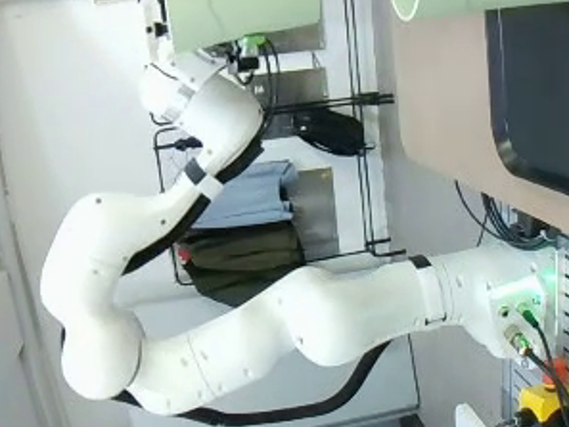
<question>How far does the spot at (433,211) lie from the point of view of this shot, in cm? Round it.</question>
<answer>377 cm.</answer>
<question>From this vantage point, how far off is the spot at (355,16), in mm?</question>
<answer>4348 mm.</answer>
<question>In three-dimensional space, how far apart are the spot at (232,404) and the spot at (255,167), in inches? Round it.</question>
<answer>63 in.</answer>
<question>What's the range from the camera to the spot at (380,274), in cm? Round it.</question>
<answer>99 cm.</answer>
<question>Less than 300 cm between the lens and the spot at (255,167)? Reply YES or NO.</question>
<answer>NO.</answer>
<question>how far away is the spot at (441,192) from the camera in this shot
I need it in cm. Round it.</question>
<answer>359 cm.</answer>
